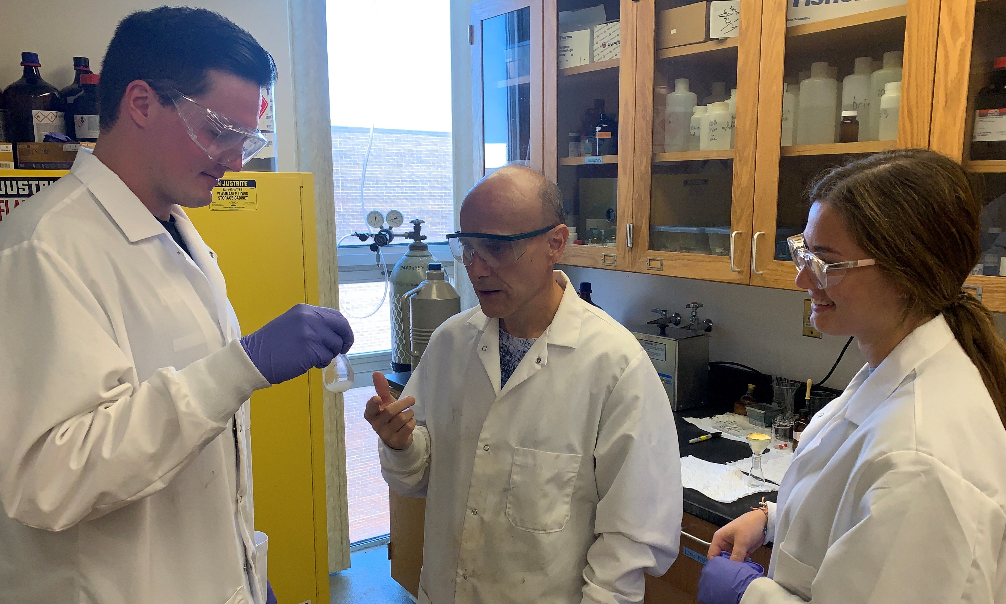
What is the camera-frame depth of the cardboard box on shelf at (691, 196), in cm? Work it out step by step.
Edge pixels: (651, 199), (731, 199)
Real span across the line of sight ~ 26.2 cm
Span in the image = 731 - 651 = 80 px
Focal length ~ 630 px
Distance from the camera = focal length * real span / span in the image = 630 * 26.2 / 80 = 206.3 cm
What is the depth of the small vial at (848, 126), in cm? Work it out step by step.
Edge pixels: (850, 110), (848, 142)
Real span across the line of sight ~ 8.8 cm
Span in the image = sqrt((850 - 848)**2 + (142 - 110)**2) = 32 px
Distance from the camera = focal length * real span / span in the image = 630 * 8.8 / 32 = 173.2 cm
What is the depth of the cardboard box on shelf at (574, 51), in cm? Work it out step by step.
Edge pixels: (574, 30), (574, 66)
Real span across the line of sight ~ 13.6 cm
Span in the image = 66 - 30 = 36 px
Distance from the camera = focal length * real span / span in the image = 630 * 13.6 / 36 = 238.0 cm
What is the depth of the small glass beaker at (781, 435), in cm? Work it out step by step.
Edge pixels: (777, 419), (777, 449)
Real span across the line of sight ~ 9.4 cm
Span in the image = 449 - 419 = 30 px
Distance from the camera = focal length * real span / span in the image = 630 * 9.4 / 30 = 197.4 cm
